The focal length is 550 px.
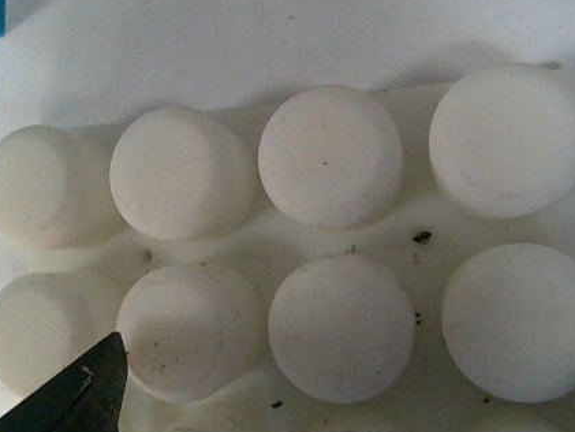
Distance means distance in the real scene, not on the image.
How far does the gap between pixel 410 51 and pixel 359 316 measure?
5.9 cm

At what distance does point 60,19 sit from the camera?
0.450 feet

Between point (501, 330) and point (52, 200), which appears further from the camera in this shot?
point (52, 200)

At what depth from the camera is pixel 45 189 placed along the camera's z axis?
0.109 m

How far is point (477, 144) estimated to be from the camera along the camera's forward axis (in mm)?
87

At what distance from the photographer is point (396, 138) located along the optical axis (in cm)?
9.4

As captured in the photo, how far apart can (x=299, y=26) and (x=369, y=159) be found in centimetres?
4.6

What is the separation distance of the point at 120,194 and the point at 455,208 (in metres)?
0.064

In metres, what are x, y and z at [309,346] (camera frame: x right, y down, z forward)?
(0.004, 0.022, 0.093)

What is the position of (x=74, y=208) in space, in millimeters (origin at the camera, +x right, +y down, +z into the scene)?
(-43, -1, 109)

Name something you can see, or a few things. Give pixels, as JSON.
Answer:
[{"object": "studded plate", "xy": [336, 235]}]

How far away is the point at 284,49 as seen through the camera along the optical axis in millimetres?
123

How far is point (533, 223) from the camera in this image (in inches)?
3.93

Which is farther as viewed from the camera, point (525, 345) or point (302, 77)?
point (302, 77)

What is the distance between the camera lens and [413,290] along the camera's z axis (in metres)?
0.105

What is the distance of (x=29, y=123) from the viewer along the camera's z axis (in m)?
0.138

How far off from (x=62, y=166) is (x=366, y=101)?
0.061m
